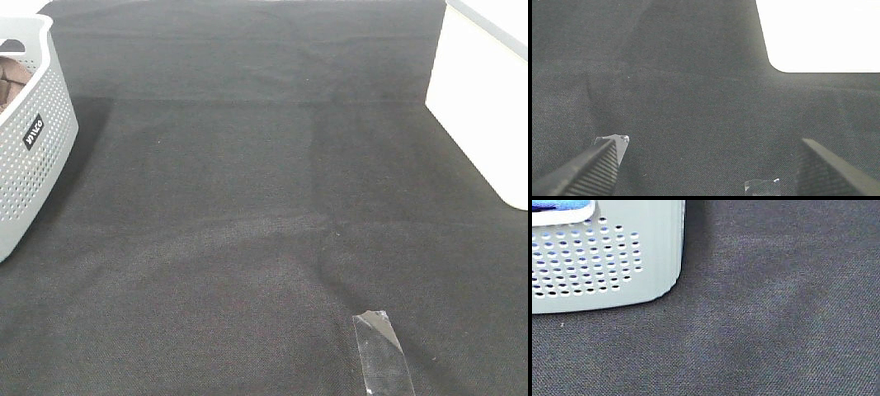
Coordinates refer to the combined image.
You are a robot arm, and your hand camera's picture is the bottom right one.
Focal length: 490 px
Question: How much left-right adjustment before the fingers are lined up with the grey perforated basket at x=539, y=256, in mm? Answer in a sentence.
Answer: Taken left-right from the claw, the grey perforated basket at x=539, y=256 is located 103 millimetres to the left.

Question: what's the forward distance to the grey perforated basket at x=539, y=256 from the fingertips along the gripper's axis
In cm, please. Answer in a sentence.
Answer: Along the gripper's pointing direction, the grey perforated basket at x=539, y=256 lies ahead of the fingertips by 23.5 centimetres.

